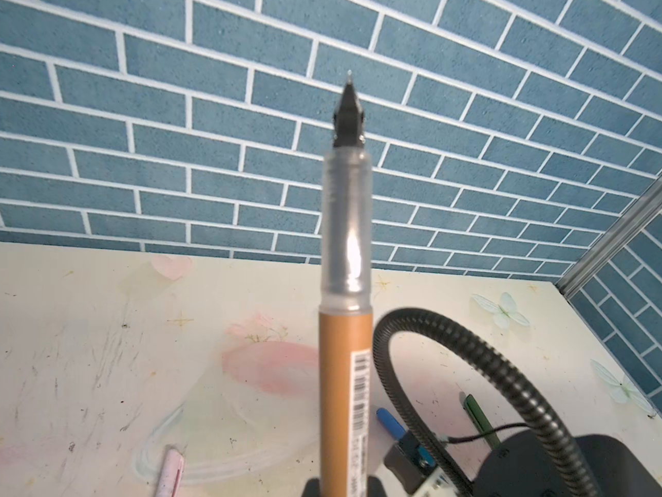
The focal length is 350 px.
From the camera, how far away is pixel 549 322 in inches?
26.31

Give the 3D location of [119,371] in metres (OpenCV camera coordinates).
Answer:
(-0.228, 0.125, 0.368)

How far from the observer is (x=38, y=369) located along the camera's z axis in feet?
1.144

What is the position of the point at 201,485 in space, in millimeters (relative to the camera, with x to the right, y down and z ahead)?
(-123, 210, 308)

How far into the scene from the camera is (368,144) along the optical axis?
1.589 ft

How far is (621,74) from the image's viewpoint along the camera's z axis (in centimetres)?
50.0

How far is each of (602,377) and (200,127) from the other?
0.755 meters

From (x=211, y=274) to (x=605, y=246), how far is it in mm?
800

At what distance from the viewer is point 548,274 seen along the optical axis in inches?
30.98

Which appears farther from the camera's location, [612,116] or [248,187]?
[612,116]

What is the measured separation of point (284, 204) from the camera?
0.516 m

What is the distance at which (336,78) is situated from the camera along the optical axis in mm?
427

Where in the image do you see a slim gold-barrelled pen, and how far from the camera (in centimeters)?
(344, 383), 6.8 centimeters

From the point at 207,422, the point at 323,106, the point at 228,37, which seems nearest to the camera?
the point at 207,422

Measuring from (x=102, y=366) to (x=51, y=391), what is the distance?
1.82 inches

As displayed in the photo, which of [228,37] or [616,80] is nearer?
[228,37]

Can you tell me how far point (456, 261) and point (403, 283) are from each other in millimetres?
137

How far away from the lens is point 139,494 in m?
0.291
